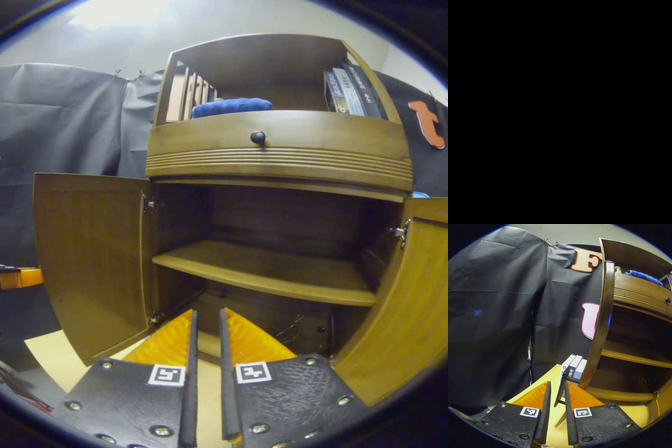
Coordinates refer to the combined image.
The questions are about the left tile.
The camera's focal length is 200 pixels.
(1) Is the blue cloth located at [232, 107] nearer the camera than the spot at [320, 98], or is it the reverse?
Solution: That's the blue cloth located at [232, 107].
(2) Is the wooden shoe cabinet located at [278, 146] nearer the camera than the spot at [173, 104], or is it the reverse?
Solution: That's the wooden shoe cabinet located at [278, 146].
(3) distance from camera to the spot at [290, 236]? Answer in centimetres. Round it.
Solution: 61 centimetres from the camera.
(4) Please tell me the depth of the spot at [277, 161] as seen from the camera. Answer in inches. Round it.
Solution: 11 inches or so.
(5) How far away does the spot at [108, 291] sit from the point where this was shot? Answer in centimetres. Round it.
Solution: Looks like 35 centimetres.
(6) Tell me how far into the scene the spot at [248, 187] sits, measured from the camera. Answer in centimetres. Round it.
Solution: It's 65 centimetres away.
